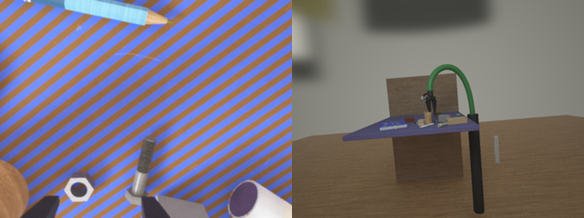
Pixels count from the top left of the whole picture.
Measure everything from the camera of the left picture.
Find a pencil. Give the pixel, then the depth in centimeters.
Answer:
(109,10), 14.7 centimeters

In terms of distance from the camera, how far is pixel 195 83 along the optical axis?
0.17 meters

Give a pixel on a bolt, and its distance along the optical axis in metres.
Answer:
(142,172), 0.170 metres

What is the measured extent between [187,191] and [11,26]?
14.9 centimetres

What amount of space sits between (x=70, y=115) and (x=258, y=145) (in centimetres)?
11.9

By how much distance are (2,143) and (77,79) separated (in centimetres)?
6.3

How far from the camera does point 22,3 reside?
0.15 meters

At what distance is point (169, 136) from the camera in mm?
176

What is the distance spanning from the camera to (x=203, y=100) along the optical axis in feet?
0.56

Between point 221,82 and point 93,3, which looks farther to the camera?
point 221,82

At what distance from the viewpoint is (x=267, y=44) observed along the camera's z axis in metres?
0.17

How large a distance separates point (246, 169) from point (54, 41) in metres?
0.14

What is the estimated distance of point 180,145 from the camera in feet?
0.58

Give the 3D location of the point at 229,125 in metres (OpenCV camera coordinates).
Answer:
(0.052, 0.010, 0.177)

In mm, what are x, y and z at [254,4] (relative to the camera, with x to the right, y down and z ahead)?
(61, -59, 160)

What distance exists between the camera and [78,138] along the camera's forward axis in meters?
0.17

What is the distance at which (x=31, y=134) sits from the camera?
0.555 ft

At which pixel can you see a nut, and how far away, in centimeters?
(79,193), 17.7 centimeters

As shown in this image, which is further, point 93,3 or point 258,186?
point 258,186
